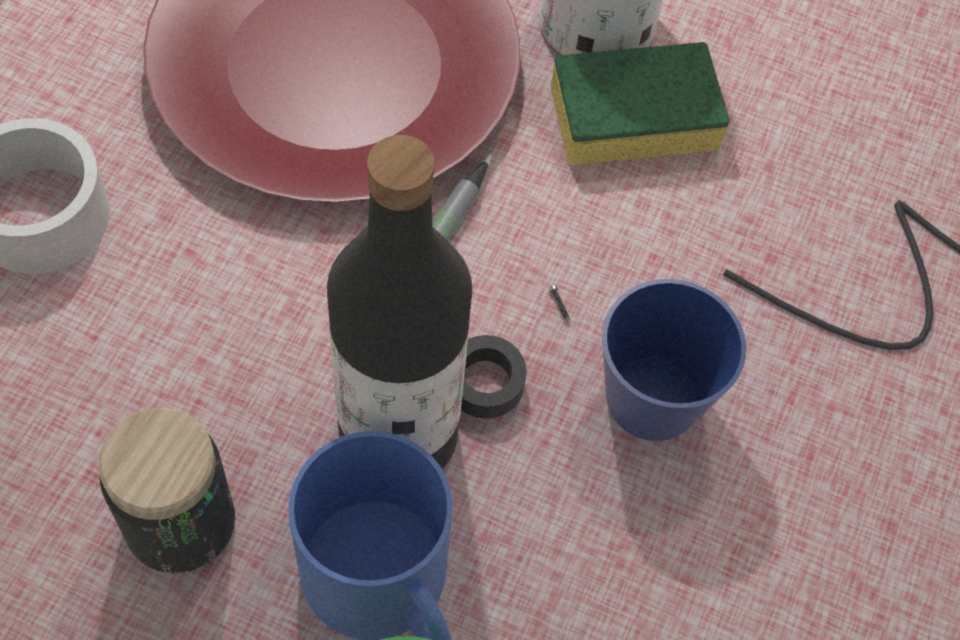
depth from camera for the mug at (373, 534) 86.4 cm.
Is point (215, 13) further back in the scene than point (710, 563)? Write 1 for yes and 0 for no. 1
Give me the depth of the cup at (669, 356). 92.8 cm.
In terms of distance to the camera, which is greater: point (680, 173) or point (10, 554)? Point (680, 173).
